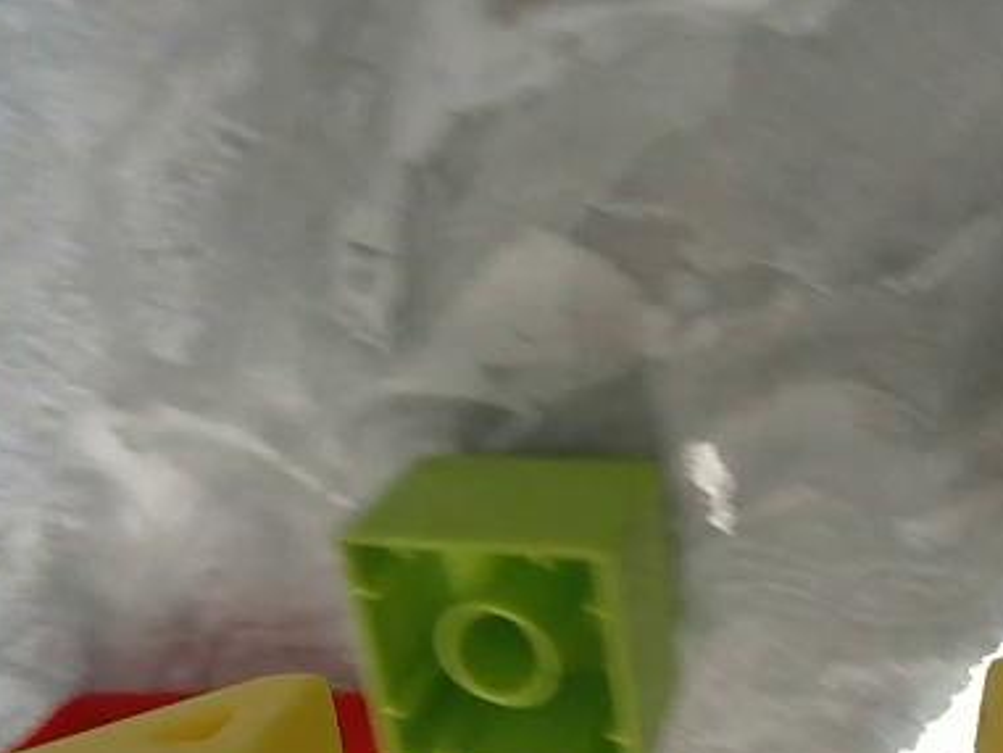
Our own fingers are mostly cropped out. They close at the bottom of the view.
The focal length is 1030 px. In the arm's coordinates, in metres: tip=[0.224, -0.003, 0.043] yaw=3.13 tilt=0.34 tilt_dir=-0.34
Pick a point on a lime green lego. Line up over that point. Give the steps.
Lime green lego: at (512, 577)
Where the gripper would land: (743, 534)
Gap right in the picture ≈ -0.021 m
Gap up in the picture ≈ 0.003 m
Picture right, in the arm's axes = (cos(yaw), sin(yaw)) = (cos(3.13), sin(3.13)) = (-1.000, 0.012)
Picture up, in the arm's axes = (-sin(yaw), cos(yaw)) = (-0.012, -1.000)
Move = gap right · picture right + gap up · picture up = -0.021 · (-1.000, 0.012) + 0.003 · (-0.012, -1.000) = (0.021, -0.003) m
Goal = tip + move = (0.224, -0.003) + (0.021, -0.003) = (0.245, -0.006) m
Distance to move = √(0.021² + (-0.003)²) = 0.021 m
Lined up to begin with (within 0.02 m)? 0.021 ≥ 0.02, so no
